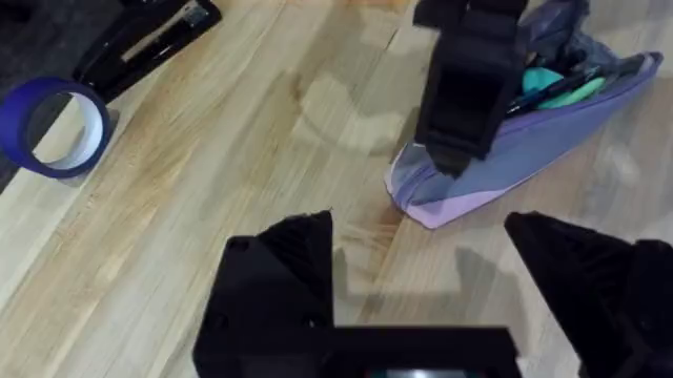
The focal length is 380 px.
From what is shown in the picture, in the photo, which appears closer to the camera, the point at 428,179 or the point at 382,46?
the point at 428,179

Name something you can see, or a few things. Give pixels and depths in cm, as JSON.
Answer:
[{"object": "black stapler", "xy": [147, 42], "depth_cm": 43.6}]

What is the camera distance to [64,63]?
1.508m

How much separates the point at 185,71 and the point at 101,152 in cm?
12.9

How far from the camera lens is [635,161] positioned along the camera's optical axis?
344mm

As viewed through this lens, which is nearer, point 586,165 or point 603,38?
point 586,165

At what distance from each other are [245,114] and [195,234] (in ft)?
0.449

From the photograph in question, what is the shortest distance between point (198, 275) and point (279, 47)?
0.263 metres

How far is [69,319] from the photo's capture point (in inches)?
14.36

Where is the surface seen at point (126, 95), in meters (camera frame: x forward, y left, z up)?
(0.442, 0.239, 0.113)

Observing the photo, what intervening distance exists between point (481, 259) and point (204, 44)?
0.383m

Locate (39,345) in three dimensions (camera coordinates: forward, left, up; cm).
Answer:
(36.0, 27.7, -14.4)

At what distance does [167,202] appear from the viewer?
391mm

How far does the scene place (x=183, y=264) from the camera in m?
0.368

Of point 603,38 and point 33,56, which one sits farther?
point 33,56

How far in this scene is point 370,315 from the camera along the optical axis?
332mm

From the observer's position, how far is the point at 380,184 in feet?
1.207

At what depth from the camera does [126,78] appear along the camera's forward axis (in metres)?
0.439
